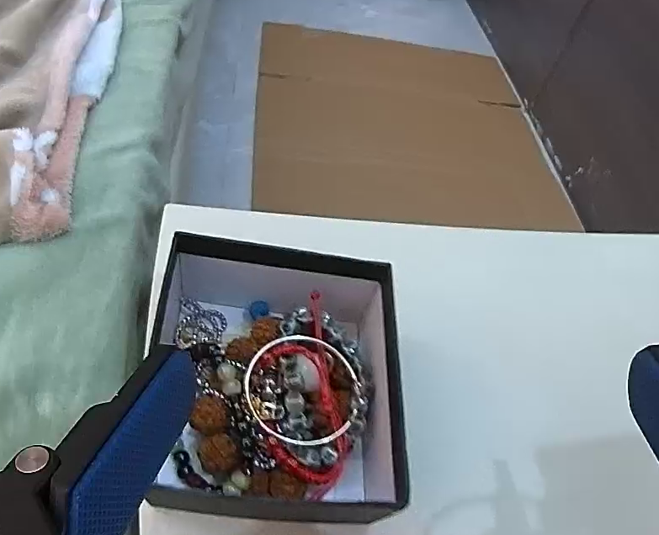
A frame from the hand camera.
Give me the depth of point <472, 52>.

approximately 1.365m

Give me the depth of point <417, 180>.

approximately 1.016m

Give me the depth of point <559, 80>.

approximately 1.095m

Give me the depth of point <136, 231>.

approximately 0.319m

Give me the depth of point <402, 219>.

approximately 0.954m

